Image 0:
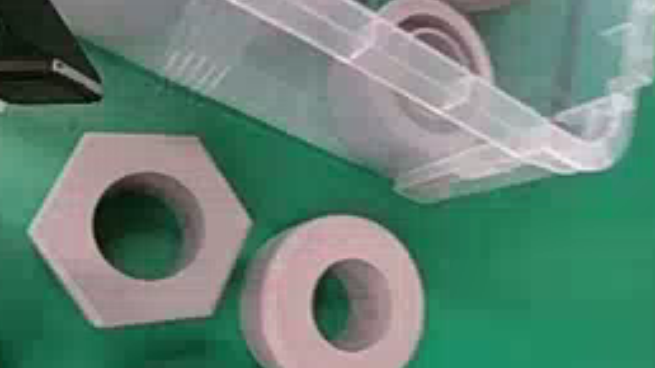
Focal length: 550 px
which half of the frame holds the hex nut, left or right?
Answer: left
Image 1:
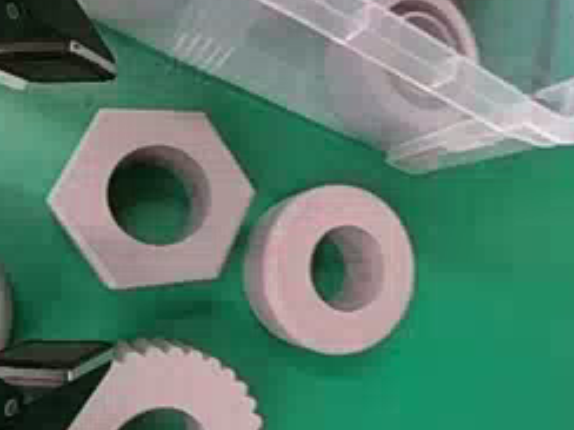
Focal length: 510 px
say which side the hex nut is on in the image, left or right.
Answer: left
